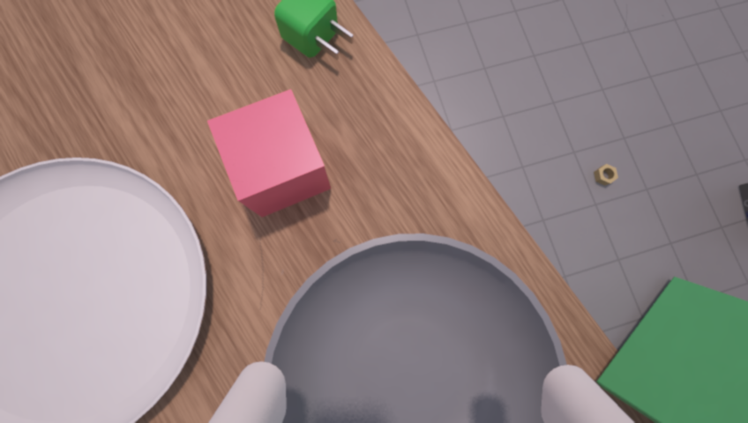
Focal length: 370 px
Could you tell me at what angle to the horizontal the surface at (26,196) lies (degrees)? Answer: 26
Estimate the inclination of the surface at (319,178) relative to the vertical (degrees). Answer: 0
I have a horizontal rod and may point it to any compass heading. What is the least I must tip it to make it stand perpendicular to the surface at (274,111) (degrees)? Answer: 90
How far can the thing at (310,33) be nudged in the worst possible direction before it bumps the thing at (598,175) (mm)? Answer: 151
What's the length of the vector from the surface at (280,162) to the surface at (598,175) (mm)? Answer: 168
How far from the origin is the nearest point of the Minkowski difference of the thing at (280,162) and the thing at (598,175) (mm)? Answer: 145
